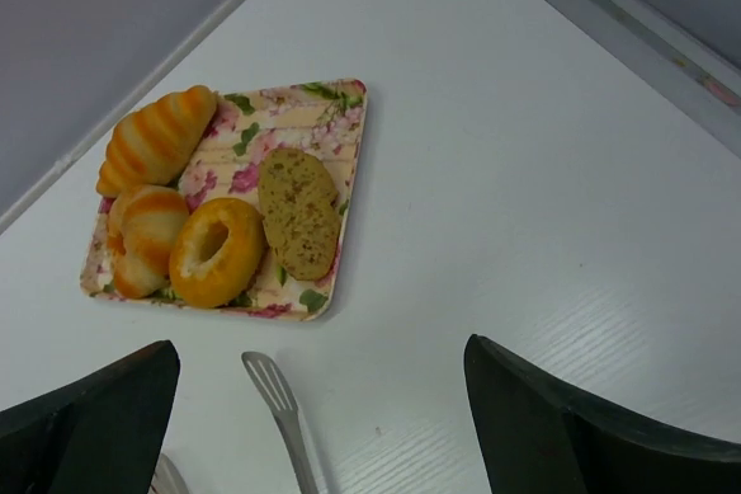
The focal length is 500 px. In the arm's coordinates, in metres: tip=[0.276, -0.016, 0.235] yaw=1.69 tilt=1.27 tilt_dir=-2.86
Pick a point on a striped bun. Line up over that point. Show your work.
Striped bun: pixel (142, 233)
Spot straight below the gripper: (477, 415)
Error right in the image ≈ -0.259 m
Error up in the image ≈ 0.164 m
Image right, in the arm's axes = (cos(yaw), sin(yaw)) = (cos(1.69), sin(1.69)) = (-0.119, 0.993)
Image up, in the arm's axes = (-sin(yaw), cos(yaw)) = (-0.993, -0.119)
Move = error right × image right + error up × image up = -0.259 × (-0.119, 0.993) + 0.164 × (-0.993, -0.119) = (-0.132, -0.277) m
Goal = tip + move = (0.276, -0.016) + (-0.132, -0.277) = (0.144, -0.293) m
Distance to move = √((-0.132)² + (-0.277)²) = 0.307 m
Lined up to begin with (within 0.02 m)? 0.307 ≥ 0.02, so no
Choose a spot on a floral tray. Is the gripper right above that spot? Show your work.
Floral tray: pixel (350, 106)
Spot straight below the gripper: (477, 415)
Error right in the image ≈ -0.076 m
Error up in the image ≈ 0.261 m
Image right, in the arm's axes = (cos(yaw), sin(yaw)) = (cos(1.69), sin(1.69)) = (-0.119, 0.993)
Image up, in the arm's axes = (-sin(yaw), cos(yaw)) = (-0.993, -0.119)
Move = error right × image right + error up × image up = -0.076 × (-0.119, 0.993) + 0.261 × (-0.993, -0.119) = (-0.250, -0.107) m
Goal = tip + move = (0.276, -0.016) + (-0.250, -0.107) = (0.026, -0.123) m
Distance to move = √((-0.250)² + (-0.107)²) = 0.272 m
Lined up (within 0.02 m)? 0.272 ≥ 0.02, so no
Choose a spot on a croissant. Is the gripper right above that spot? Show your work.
Croissant: pixel (157, 133)
Spot straight below the gripper: (477, 415)
Error right in the image ≈ -0.254 m
Error up in the image ≈ 0.265 m
Image right, in the arm's axes = (cos(yaw), sin(yaw)) = (cos(1.69), sin(1.69)) = (-0.119, 0.993)
Image up, in the arm's axes = (-sin(yaw), cos(yaw)) = (-0.993, -0.119)
Move = error right × image right + error up × image up = -0.254 × (-0.119, 0.993) + 0.265 × (-0.993, -0.119) = (-0.233, -0.284) m
Goal = tip + move = (0.276, -0.016) + (-0.233, -0.284) = (0.043, -0.300) m
Distance to move = √((-0.233)² + (-0.284)²) = 0.367 m
Lined up (within 0.02 m)? 0.367 ≥ 0.02, so no
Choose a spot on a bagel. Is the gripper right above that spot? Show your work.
Bagel: pixel (216, 252)
Spot straight below the gripper: (477, 415)
Error right in the image ≈ -0.202 m
Error up in the image ≈ 0.147 m
Image right, in the arm's axes = (cos(yaw), sin(yaw)) = (cos(1.69), sin(1.69)) = (-0.119, 0.993)
Image up, in the arm's axes = (-sin(yaw), cos(yaw)) = (-0.993, -0.119)
Move = error right × image right + error up × image up = -0.202 × (-0.119, 0.993) + 0.147 × (-0.993, -0.119) = (-0.122, -0.218) m
Goal = tip + move = (0.276, -0.016) + (-0.122, -0.218) = (0.154, -0.234) m
Distance to move = √((-0.122)² + (-0.218)²) = 0.250 m
Lined up (within 0.02 m)? 0.250 ≥ 0.02, so no
